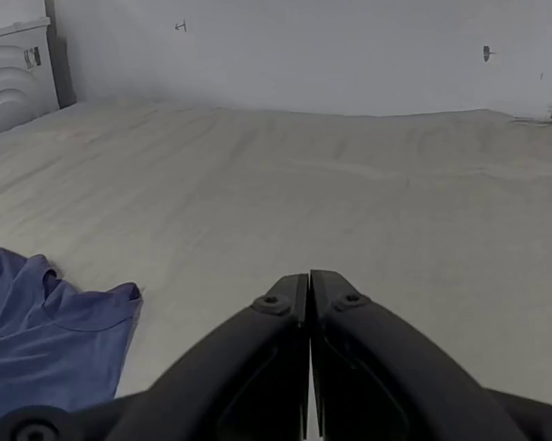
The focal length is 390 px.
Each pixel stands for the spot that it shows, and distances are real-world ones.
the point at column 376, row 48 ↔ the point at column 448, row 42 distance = 21.1cm
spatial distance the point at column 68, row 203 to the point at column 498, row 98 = 111.4cm
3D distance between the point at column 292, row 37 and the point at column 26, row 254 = 91.9cm
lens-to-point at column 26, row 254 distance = 56.6cm
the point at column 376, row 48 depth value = 100.4cm
